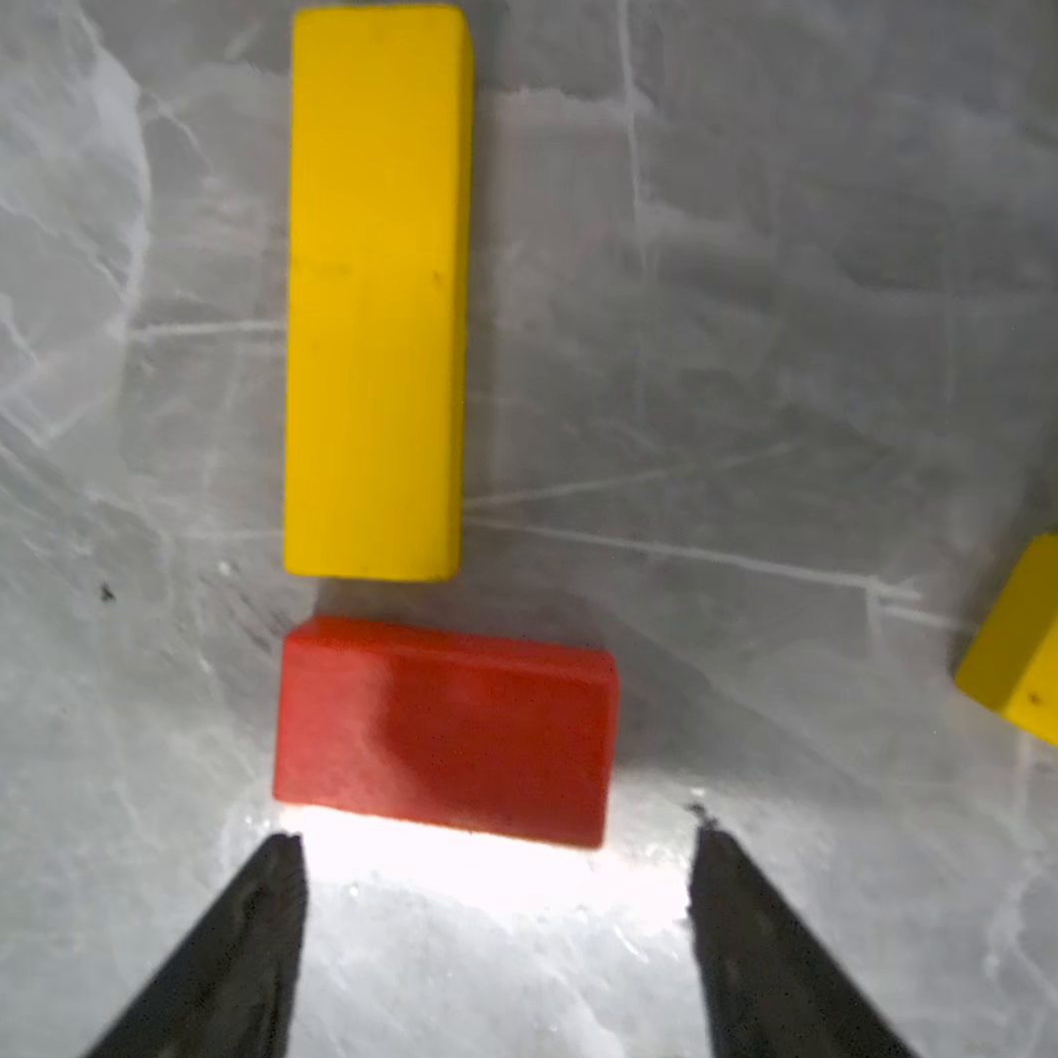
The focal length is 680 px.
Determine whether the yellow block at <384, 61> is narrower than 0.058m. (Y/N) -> Y
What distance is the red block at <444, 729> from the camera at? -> About 0.117m
